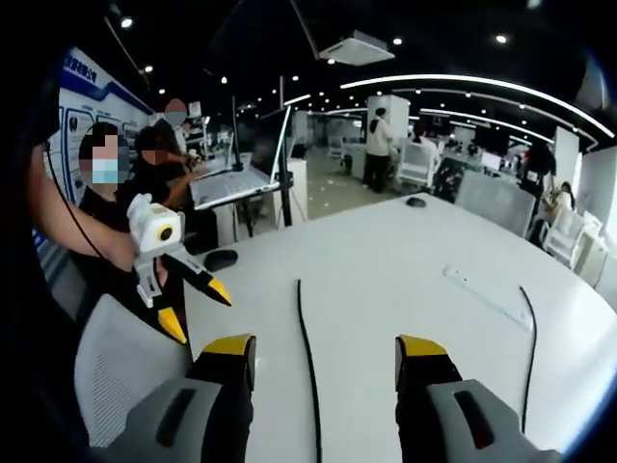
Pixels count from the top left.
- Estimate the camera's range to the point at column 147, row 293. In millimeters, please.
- 187 mm
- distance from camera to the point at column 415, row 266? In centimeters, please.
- 47.8 cm
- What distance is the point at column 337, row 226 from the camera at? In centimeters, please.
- 68.0 cm
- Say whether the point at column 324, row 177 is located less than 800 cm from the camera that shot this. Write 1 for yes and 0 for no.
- 1
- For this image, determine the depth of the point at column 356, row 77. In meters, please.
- 3.557 m
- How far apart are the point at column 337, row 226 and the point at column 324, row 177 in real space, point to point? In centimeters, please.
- 372.5 cm
